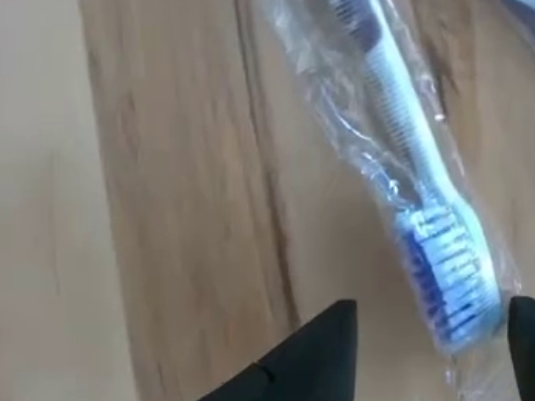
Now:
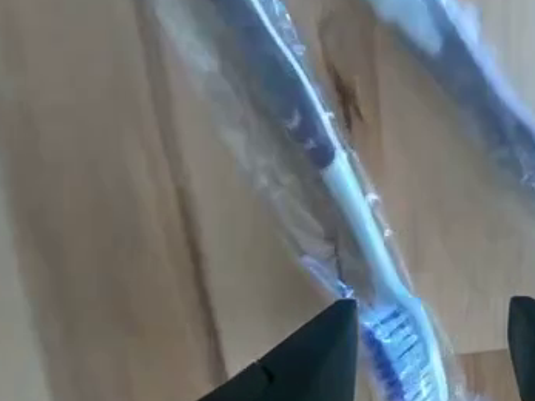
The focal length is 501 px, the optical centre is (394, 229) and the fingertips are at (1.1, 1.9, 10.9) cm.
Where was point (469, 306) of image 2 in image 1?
out of view
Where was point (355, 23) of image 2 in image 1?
out of view
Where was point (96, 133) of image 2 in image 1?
[189, 110]
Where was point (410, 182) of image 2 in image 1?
[510, 159]
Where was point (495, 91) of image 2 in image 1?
out of view
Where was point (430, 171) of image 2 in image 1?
[532, 144]
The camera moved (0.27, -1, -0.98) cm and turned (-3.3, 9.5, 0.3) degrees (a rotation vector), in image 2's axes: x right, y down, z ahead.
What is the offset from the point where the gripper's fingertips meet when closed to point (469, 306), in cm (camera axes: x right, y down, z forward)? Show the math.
Match in image 1: out of view, so can't triangulate
Depth ~ 11.9 cm
Right of the camera = (x - centre x) * depth / focal length = (469 - 394) * 11.9 / 501 = 1.8 cm
Down from the camera = (y - centre y) * depth / focal length = (306 - 229) * 11.9 / 501 = 1.8 cm
From the fingertips = (right, down, depth) - fingertips = (1.8, 1.8, 11.9) - (1.1, 1.9, 10.9) = (0.7, -0.1, 1.0) cm
Is that point where the fingertips would close? maybe
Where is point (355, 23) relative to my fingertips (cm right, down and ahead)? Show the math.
Match in image 1: out of view, so can't triangulate
Depth ~ 10.7 cm
Right of the camera = (x - centre x) * depth / focal length = (355 - 394) * 10.7 / 501 = -0.8 cm
Down from the camera = (y - centre y) * depth / focal length = (23 - 229) * 10.7 / 501 = -4.4 cm
From the fingertips = (right, down, depth) - fingertips = (-0.8, -4.4, 10.7) - (1.1, 1.9, 10.9) = (-1.9, -6.3, -0.2) cm
Is that point where the fingertips would close? no
